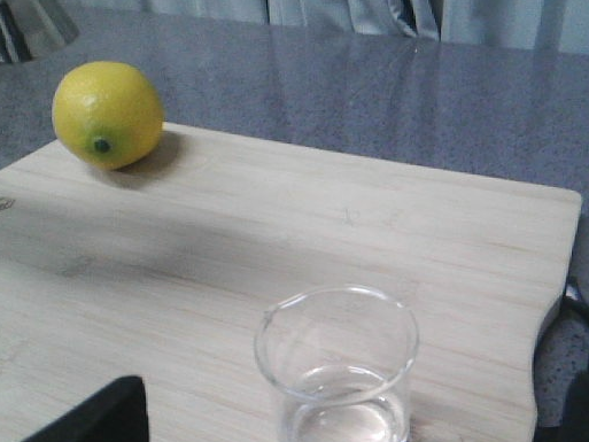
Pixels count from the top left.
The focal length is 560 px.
* **gripper-frame up/down to the lemon:** Up by 3.3 centimeters.
* **the lemon depth along approach from the fingertips:** 26.5 centimeters.
* **the lemon left-right relation to gripper:** Left.
